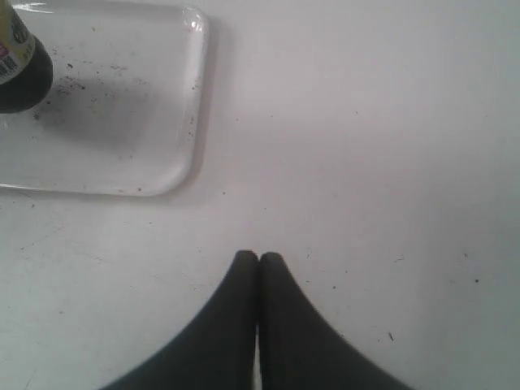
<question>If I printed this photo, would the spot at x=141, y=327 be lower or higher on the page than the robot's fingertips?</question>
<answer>Lower.</answer>
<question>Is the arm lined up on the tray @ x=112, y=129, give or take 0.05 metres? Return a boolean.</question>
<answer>False</answer>
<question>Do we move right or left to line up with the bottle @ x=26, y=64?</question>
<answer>Left.</answer>
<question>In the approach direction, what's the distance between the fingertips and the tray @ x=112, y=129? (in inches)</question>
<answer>About 8.6 inches.</answer>
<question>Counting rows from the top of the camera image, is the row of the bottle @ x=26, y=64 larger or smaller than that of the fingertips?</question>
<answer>Smaller.</answer>
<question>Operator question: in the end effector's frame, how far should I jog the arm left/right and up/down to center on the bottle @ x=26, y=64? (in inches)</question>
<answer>6.2 inches to the left and 1.9 inches up.</answer>
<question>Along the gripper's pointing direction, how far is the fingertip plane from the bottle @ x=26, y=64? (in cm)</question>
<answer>About 19.1 centimetres.</answer>
